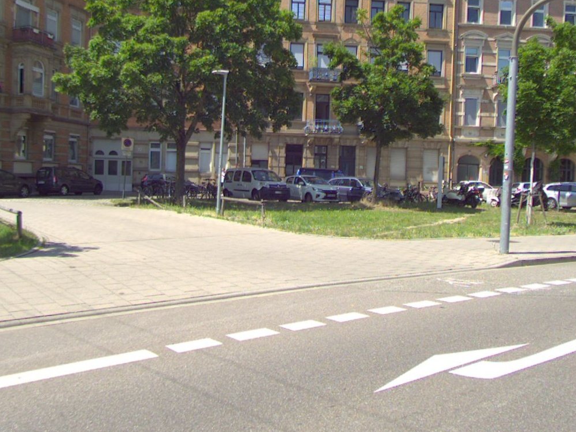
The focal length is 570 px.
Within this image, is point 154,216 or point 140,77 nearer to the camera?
point 154,216

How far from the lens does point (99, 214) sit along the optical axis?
18.0m

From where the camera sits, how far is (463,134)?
142 feet

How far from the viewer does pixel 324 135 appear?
41442 millimetres

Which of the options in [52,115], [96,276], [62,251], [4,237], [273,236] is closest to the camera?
[96,276]

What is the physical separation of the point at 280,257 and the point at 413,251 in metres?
3.36

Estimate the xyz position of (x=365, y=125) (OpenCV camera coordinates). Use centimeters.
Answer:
(363, -413, 2739)

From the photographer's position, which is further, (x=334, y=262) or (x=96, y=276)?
(x=334, y=262)

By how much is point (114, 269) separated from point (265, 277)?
232cm

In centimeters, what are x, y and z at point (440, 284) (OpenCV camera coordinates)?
(234, 101, 909)

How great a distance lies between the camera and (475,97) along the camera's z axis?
1705 inches

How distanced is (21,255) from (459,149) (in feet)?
126

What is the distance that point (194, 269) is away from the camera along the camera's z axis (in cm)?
911

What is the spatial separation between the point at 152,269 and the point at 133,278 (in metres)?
0.72

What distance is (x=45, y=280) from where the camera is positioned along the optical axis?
7781mm

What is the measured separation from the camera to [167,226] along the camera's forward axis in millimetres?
14891

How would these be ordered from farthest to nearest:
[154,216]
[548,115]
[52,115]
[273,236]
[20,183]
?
[52,115] → [20,183] → [548,115] → [154,216] → [273,236]

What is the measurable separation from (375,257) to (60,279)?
20.0 ft

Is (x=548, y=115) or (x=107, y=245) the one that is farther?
(x=548, y=115)

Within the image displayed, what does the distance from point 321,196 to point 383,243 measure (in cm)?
1501

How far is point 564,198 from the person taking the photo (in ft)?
107

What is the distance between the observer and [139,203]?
2377cm

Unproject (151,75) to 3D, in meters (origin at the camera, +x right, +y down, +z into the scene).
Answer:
(-4.95, -4.90, 20.34)
